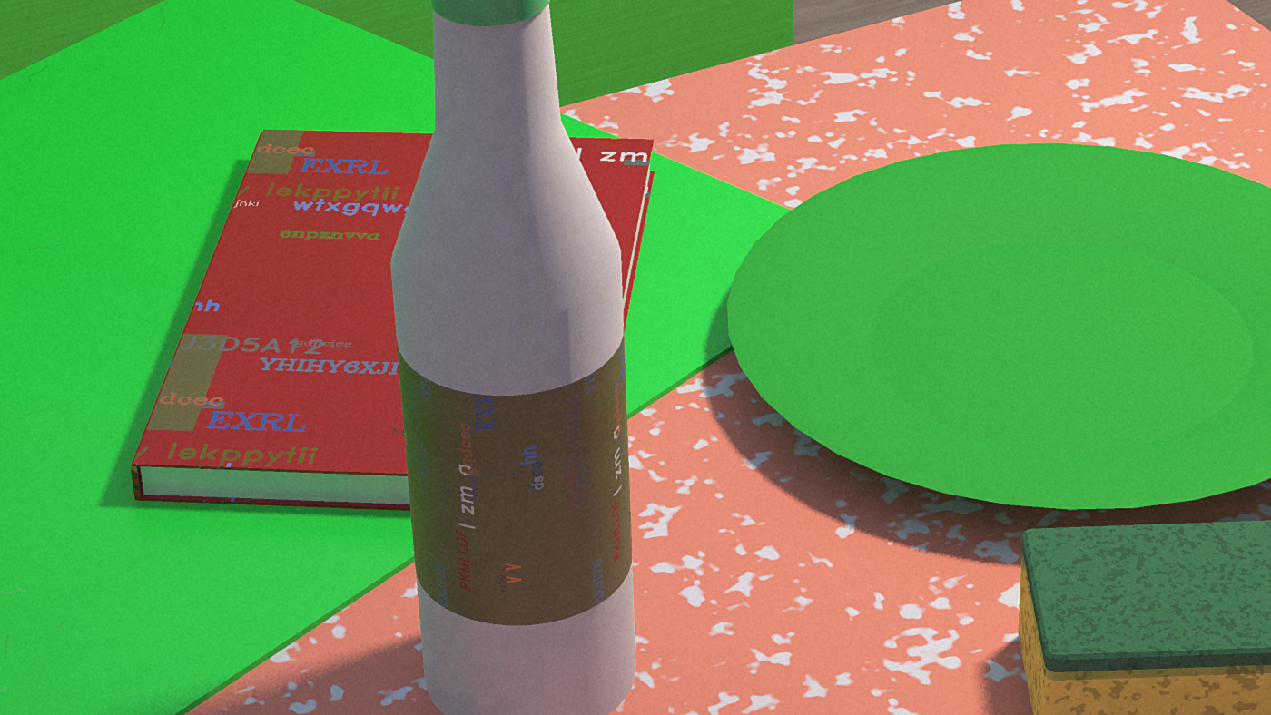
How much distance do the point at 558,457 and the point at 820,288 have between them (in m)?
0.233

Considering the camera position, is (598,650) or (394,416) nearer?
(598,650)

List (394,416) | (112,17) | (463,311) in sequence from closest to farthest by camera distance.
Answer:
1. (463,311)
2. (394,416)
3. (112,17)

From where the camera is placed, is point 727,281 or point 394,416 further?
point 727,281

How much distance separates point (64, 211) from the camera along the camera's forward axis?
1.155 meters

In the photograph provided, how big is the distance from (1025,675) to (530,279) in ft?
0.652

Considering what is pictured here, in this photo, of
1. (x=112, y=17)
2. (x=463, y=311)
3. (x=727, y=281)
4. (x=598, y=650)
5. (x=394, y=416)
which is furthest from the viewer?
(x=112, y=17)

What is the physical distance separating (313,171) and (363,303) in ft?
0.289

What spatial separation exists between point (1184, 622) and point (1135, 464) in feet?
0.364

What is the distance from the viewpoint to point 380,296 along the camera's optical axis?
1078 millimetres

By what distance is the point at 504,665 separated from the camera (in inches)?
35.52

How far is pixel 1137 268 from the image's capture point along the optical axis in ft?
3.599

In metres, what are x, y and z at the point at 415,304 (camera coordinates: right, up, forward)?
(-0.056, 0.014, 0.849)

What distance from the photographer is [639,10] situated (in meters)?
1.603

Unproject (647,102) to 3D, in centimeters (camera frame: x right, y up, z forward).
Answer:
(0.4, 9.3, 121.2)

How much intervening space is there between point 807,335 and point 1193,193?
6.08 inches

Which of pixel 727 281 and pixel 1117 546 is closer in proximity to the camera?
pixel 1117 546

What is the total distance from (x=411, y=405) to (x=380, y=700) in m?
0.104

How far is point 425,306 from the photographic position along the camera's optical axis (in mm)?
846

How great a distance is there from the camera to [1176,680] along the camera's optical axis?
34.85 inches

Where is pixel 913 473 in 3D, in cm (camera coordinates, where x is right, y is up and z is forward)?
(8.3, -3.4, 98.5)

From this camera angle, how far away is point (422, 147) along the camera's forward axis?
1157mm

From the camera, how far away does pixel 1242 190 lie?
3.659ft
